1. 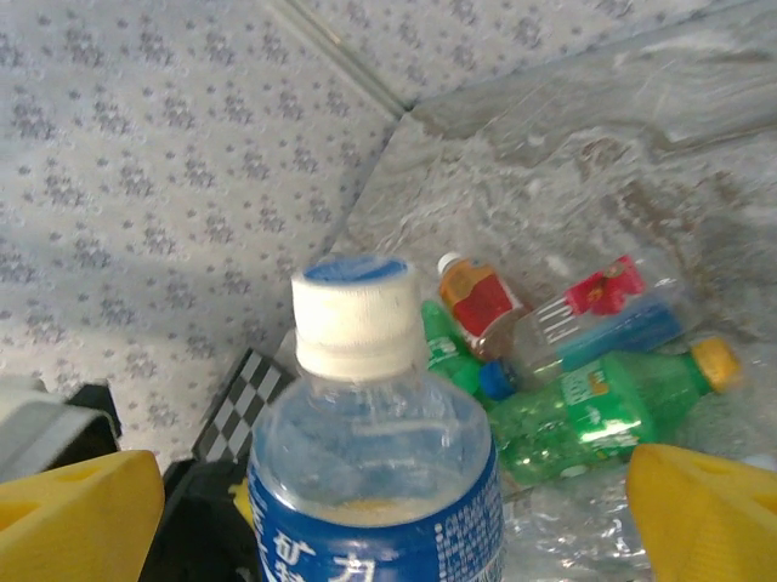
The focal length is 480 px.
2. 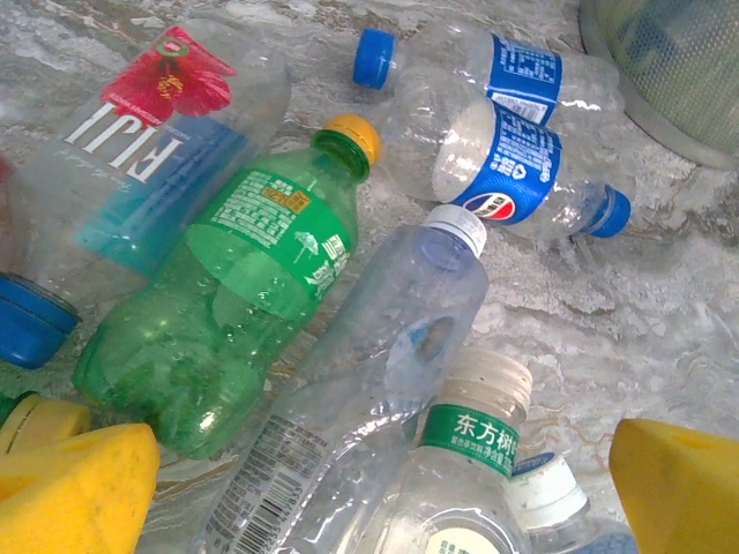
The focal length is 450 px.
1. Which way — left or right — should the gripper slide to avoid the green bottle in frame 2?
Right
